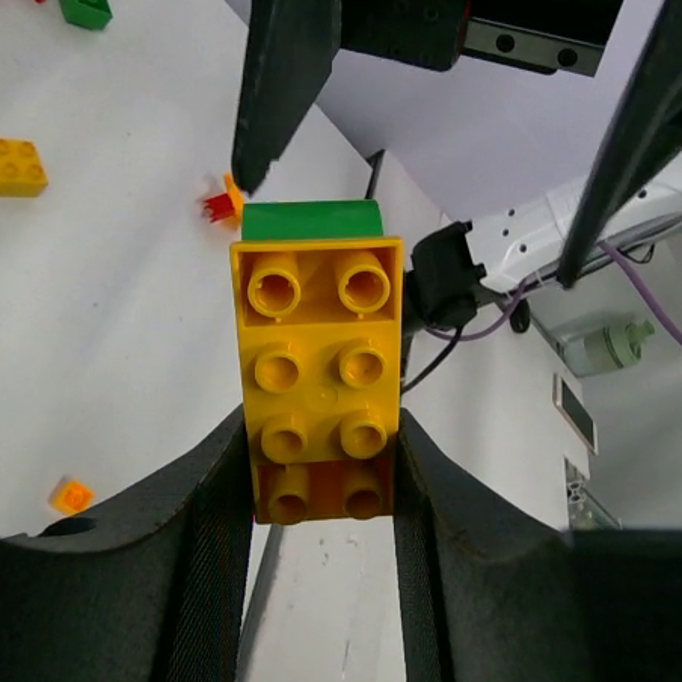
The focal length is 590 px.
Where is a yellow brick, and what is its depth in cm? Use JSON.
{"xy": [11, 168], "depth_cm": 37.0}
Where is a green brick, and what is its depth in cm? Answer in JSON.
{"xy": [285, 221], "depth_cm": 12.6}
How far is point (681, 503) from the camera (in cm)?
138.5
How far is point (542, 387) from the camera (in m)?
0.982
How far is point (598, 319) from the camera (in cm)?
109.0
